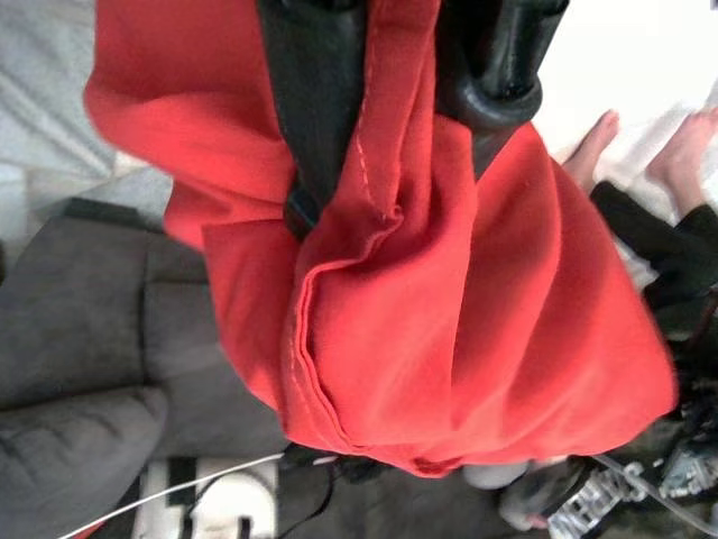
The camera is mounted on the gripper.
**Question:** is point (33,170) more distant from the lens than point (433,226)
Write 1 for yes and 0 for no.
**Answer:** 1

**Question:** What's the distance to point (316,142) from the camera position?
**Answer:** approximately 6.1 centimeters

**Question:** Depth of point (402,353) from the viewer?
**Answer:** approximately 7.0 centimeters

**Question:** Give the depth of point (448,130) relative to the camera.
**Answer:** approximately 6.2 centimeters

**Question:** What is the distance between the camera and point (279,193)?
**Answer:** approximately 10.2 centimeters

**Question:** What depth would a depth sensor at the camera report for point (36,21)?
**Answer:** approximately 66.5 centimeters

